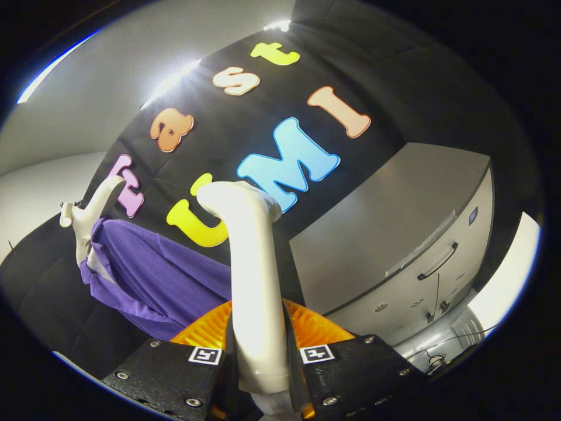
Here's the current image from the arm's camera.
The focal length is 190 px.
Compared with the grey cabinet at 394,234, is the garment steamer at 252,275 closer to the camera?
yep

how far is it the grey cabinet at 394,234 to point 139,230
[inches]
Estimated: 19 inches.

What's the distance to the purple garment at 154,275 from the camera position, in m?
Close to 0.30 meters.

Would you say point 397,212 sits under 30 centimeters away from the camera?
nope

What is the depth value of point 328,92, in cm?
The camera is 70 centimeters from point 328,92.

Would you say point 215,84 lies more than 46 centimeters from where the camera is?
yep

